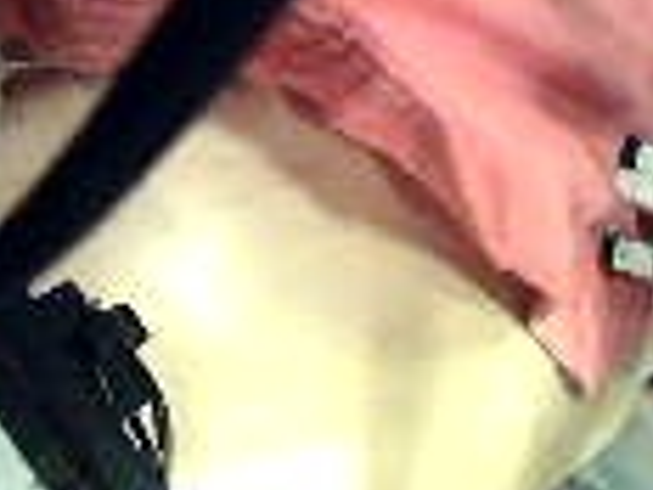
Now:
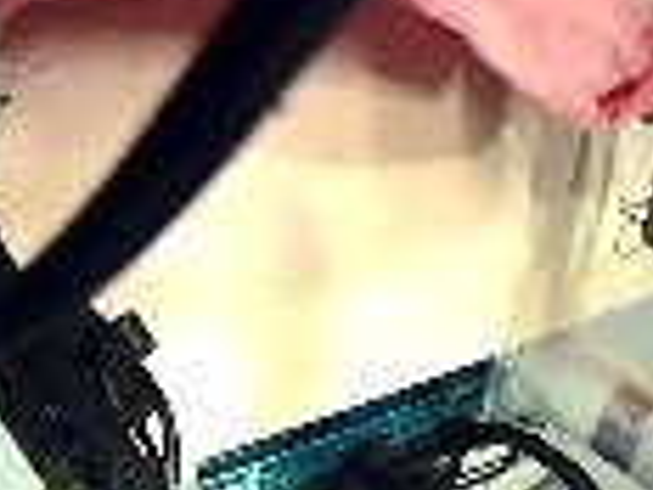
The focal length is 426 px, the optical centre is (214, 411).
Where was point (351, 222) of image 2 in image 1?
[496, 409]
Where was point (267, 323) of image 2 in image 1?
out of view
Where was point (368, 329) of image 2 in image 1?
out of view
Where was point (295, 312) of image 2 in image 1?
out of view
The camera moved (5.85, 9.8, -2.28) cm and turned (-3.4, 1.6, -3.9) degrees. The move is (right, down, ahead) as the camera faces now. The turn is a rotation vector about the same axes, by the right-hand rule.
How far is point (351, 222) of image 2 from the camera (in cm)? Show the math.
Same point in image 1: (496, 409)
Lens distortion: too large to triangulate
Estimated depth ≈ 21.0 cm
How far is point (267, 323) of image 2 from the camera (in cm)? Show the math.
Same point in image 1: out of view, so can't triangulate
Estimated depth ≈ 22.4 cm
